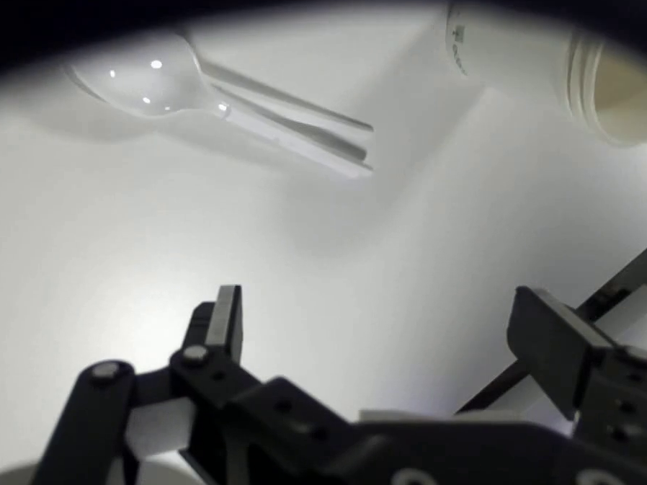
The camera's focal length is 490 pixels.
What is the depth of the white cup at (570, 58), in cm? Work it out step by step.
Real span ≈ 3.2 cm
Endpoints: (549, 107), (583, 32)
Apparent span = √((583 - 549)² + (107 - 32)²) = 82 px
Depth = focal length · real span / apparent span = 490 · 3.2 / 82 = 19.1 cm
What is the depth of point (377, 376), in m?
0.375
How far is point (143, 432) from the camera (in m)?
0.105
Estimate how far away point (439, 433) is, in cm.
8.6
